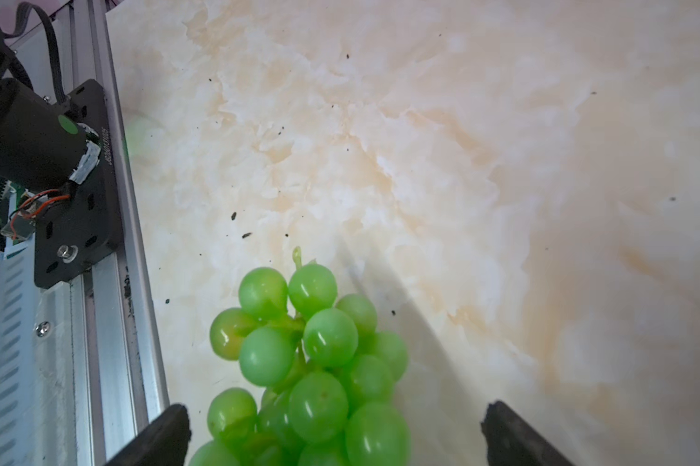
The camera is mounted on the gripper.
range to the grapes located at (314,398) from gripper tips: 1.1 centimetres
